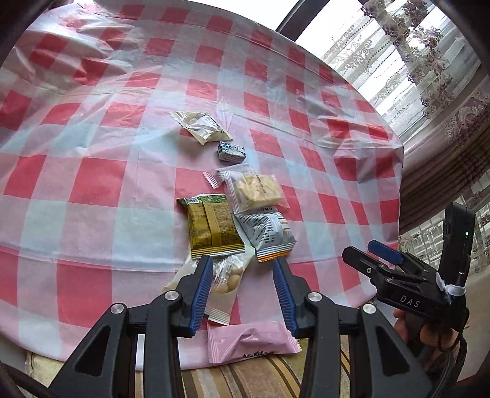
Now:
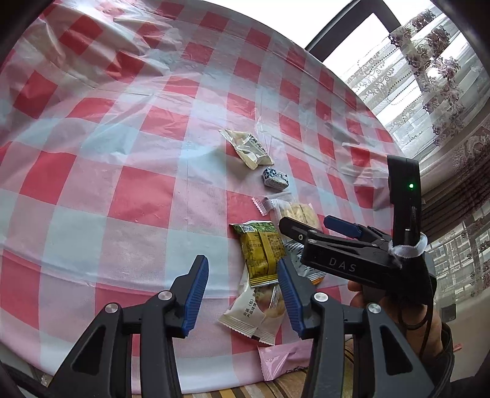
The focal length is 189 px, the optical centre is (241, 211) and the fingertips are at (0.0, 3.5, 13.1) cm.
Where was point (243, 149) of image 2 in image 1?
[194, 126]
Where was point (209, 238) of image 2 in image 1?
[156, 213]
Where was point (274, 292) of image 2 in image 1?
[221, 265]
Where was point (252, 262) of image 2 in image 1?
[193, 233]
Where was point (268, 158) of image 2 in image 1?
[223, 133]
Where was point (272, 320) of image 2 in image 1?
[220, 295]
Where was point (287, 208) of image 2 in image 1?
[240, 179]
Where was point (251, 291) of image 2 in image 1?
[193, 264]
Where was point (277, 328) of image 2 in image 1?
[229, 306]
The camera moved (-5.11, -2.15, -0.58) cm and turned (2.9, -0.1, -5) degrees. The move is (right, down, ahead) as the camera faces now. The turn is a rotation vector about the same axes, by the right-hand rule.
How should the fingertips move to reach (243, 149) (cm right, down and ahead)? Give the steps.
Same point in image 1: (194, 126)
Lens distortion: too large to triangulate
Depth by eye ≈ 22.2 cm
Right of the camera ≈ 0.3 cm
Down from the camera ≈ -7.6 cm
Offset = (right, down, depth) - fingertips = (0.3, -7.6, 22.2) - (0.0, 3.5, 13.1) = (0.3, -11.1, 9.1) cm
Is that point where the fingertips would close? no
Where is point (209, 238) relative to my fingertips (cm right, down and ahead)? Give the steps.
Same point in image 1: (156, 213)
Lens distortion: too large to triangulate
Depth by eye ≈ 17.0 cm
Right of the camera = (x - centre x) × depth / focal length = (209 - 241) × 17.0 / 189 = -2.9 cm
Down from the camera = (y - centre y) × depth / focal length = (238 - 211) × 17.0 / 189 = 2.4 cm
Offset = (right, down, depth) - fingertips = (-2.9, 2.4, 17.0) - (0.0, 3.5, 13.1) = (-2.9, -1.1, 3.9) cm
Is that point where the fingertips would close? no
